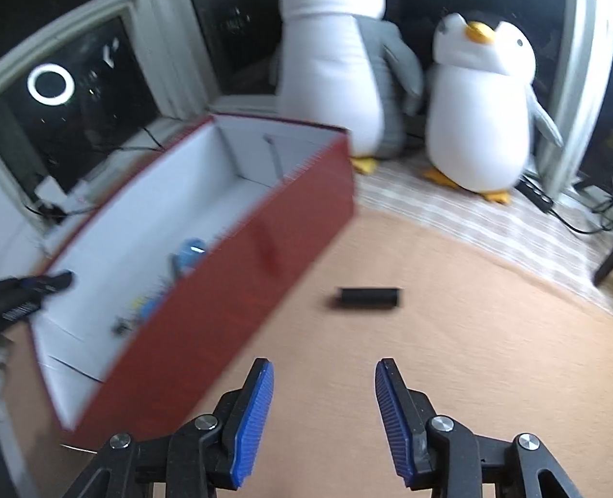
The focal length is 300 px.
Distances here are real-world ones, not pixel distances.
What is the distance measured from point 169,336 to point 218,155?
0.872 feet

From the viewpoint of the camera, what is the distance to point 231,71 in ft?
1.89

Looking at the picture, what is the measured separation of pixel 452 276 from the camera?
0.809 ft

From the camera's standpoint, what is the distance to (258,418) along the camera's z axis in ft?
0.28

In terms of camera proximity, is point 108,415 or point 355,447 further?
point 355,447

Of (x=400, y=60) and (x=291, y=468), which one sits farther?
(x=400, y=60)

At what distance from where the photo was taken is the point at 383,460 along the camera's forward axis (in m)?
0.16

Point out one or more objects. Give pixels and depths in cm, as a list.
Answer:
- black cylinder (367, 297): 23.5 cm
- box (235, 283): 20.0 cm

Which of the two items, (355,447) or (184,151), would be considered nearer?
(355,447)

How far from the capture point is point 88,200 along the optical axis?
46.9 cm

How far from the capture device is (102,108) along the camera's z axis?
48.9 cm

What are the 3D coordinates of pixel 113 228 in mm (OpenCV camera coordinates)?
(-212, -29, 278)

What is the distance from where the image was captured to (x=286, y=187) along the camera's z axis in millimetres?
204

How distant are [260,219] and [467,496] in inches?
7.22

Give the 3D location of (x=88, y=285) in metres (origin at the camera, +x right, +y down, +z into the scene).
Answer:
(-0.249, 0.031, 0.271)

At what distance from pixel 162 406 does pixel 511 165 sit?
1.282ft

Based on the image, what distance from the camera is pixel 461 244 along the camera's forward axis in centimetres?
26.7

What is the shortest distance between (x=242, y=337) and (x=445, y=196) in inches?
10.46
